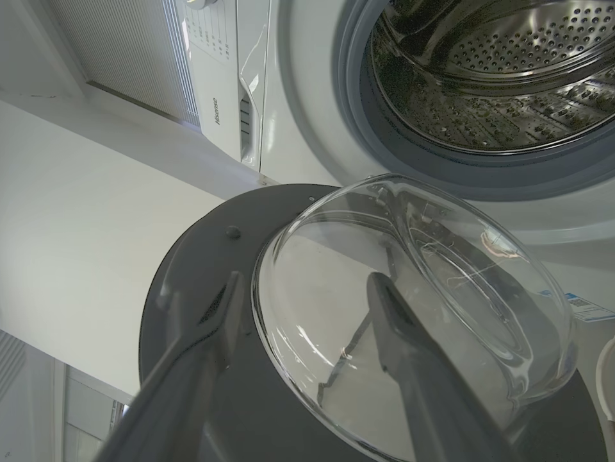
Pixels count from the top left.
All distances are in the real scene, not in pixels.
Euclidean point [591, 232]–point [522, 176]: 0.108 m
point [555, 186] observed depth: 0.361 m
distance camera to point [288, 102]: 0.382 m
